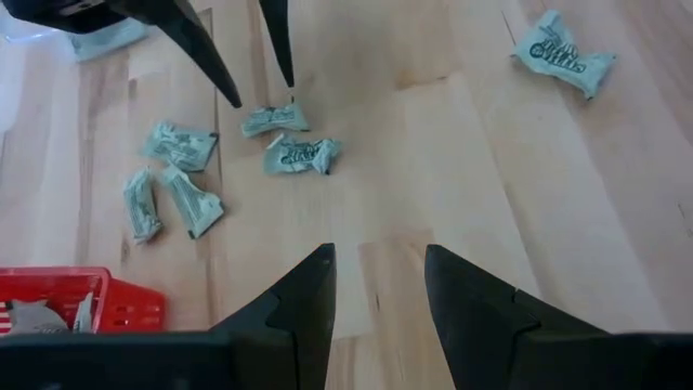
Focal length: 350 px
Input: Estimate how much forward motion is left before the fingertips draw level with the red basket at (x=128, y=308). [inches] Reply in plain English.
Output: The fingertips would draw level with the red basket at (x=128, y=308) after a forward move of 2.6 in.
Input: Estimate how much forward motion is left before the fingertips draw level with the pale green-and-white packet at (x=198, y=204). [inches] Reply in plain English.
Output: The fingertips would draw level with the pale green-and-white packet at (x=198, y=204) after a forward move of 5.0 in.
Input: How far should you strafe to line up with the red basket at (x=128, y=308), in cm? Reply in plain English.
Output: Compared with the fingertips, the red basket at (x=128, y=308) sits off to the side by 13.4 cm left.
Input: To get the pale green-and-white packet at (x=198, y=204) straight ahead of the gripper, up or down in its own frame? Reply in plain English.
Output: For pointing at the pale green-and-white packet at (x=198, y=204), the required vertical shift in the tool frame is down.
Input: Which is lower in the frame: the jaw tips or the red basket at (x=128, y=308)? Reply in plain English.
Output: In the frame, the red basket at (x=128, y=308) appears lower than the jaw tips.
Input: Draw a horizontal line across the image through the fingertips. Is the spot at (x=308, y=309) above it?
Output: No.
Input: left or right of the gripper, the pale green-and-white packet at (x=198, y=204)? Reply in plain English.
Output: Measured against the claw, the pale green-and-white packet at (x=198, y=204) lies left.
